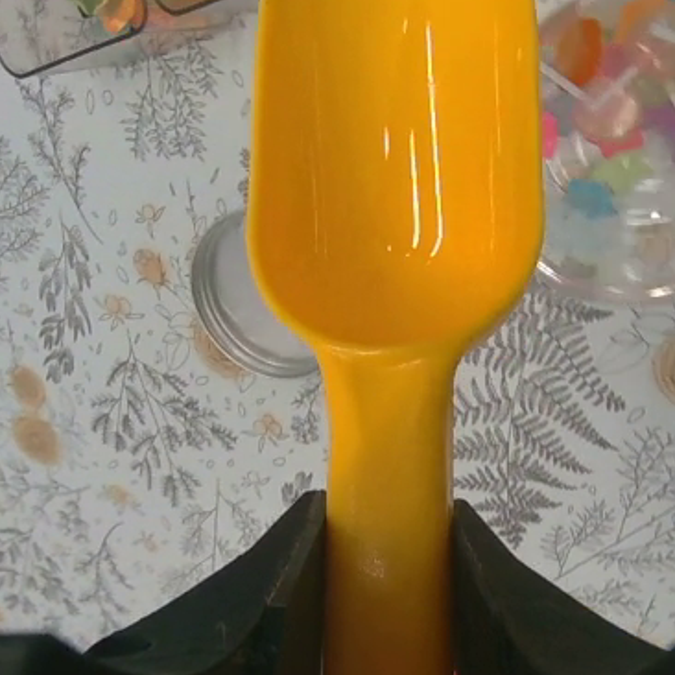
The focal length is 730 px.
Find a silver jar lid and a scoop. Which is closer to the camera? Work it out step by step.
Silver jar lid: pixel (251, 336), depth ≈ 38.2 cm
Scoop: pixel (395, 220), depth ≈ 15.5 cm
Compare the depths: 15.5 < 38.2
Closer: scoop
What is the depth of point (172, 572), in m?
0.50
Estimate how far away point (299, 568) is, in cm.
10.1
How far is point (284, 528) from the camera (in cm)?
12.1
